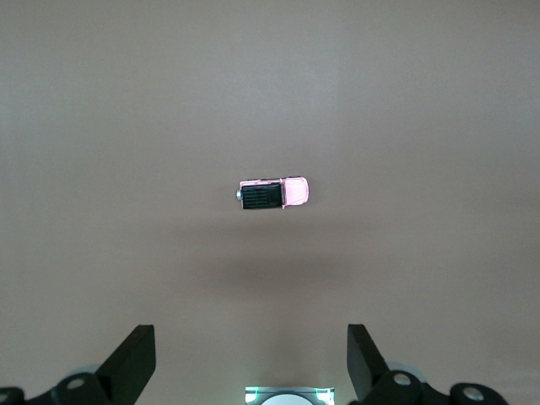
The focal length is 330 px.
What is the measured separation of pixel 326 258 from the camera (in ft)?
2.148

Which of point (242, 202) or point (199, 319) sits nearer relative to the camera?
point (242, 202)

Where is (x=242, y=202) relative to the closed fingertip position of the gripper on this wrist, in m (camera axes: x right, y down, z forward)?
(-0.043, -0.070, 0.423)

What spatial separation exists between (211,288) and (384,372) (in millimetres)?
593

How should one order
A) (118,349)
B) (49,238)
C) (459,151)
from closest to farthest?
(118,349)
(459,151)
(49,238)

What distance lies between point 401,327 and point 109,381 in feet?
2.238

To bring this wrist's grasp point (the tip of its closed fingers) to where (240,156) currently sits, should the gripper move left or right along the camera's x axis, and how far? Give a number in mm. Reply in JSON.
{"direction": "left", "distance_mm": 51}

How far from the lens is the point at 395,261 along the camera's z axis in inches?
25.73

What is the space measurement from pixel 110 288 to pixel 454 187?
717 millimetres

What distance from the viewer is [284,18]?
571 millimetres

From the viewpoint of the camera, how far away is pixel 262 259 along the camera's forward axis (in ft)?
2.157

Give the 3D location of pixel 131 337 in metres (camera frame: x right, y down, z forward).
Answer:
(-0.060, 0.056, 0.138)

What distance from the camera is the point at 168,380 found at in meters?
0.714

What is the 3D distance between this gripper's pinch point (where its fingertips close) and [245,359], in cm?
60.2

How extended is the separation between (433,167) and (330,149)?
0.199 meters

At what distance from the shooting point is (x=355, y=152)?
61.4 cm

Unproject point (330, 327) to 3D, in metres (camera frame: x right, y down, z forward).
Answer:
(0.121, 0.255, 0.683)

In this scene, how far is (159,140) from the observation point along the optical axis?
24.23 inches

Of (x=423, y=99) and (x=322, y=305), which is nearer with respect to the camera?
(x=423, y=99)

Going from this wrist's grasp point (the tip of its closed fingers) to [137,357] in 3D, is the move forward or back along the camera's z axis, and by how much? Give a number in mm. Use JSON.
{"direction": "back", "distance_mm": 34}

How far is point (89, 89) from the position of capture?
1.967 ft

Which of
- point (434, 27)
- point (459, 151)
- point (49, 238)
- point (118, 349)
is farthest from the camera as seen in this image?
point (49, 238)

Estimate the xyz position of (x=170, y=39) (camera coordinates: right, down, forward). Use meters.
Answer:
(-0.182, -0.299, 0.581)

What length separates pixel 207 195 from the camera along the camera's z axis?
2.081 feet

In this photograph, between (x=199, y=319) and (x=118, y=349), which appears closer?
(x=118, y=349)

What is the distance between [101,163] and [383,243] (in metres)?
0.571

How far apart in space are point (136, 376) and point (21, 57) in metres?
0.699
